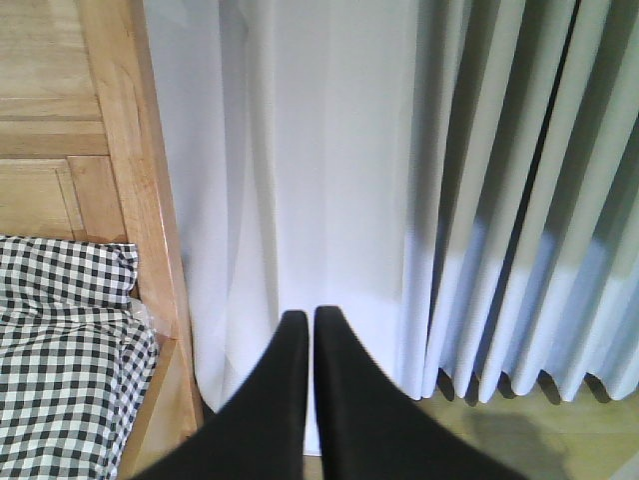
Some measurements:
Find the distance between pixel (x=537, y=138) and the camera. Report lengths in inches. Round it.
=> 36 in.
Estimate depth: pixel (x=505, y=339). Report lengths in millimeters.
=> 1129 mm.
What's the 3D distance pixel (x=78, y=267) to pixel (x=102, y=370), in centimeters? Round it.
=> 19 cm.
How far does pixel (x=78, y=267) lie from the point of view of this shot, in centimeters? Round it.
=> 77 cm.
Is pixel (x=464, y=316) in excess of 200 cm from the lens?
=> No.
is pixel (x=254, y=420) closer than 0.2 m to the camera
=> Yes.
